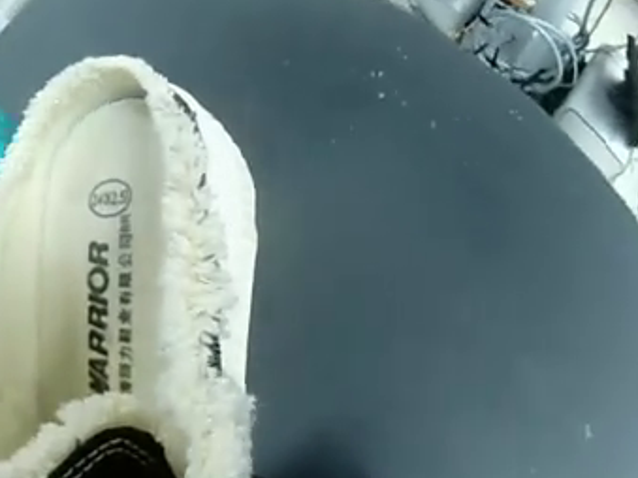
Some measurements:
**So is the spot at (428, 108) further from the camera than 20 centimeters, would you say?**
Yes

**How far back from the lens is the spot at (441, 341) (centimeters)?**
31.1 centimeters

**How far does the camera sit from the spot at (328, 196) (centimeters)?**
33.9 centimeters

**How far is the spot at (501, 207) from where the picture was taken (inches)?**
13.1 inches

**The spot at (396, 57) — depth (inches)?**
14.5 inches

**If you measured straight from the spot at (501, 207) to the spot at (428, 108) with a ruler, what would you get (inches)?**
4.3 inches

